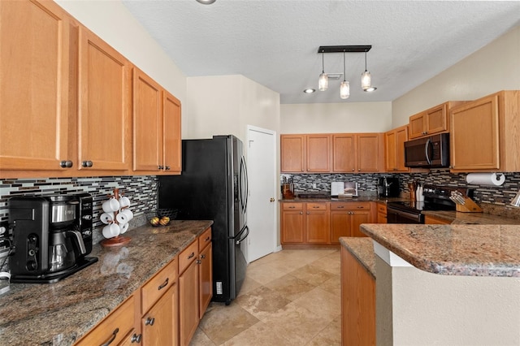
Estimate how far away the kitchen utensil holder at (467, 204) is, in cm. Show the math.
Endpoints: (455, 210), (482, 210)
Physical span: about 29.8 cm
Apparent span = 482 - 455 = 27 px
Focal length: about 230 px
Depth = focal length * physical span / apparent span = 230 * 29.8 / 27 = 253.9 cm
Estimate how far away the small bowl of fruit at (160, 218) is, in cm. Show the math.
Endpoints: (146, 215), (177, 213)
Physical span: about 28.7 cm
Apparent span = sqrt((177 - 146)^2 + (215 - 213)^2) = 31 px
Depth = focal length * physical span / apparent span = 230 * 28.7 / 31 = 212.9 cm
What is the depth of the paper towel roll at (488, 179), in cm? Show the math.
Endpoints: (465, 179), (505, 179)
Physical span: about 39.6 cm
Apparent span = 505 - 465 = 40 px
Depth = focal length * physical span / apparent span = 230 * 39.6 / 40 = 227.7 cm
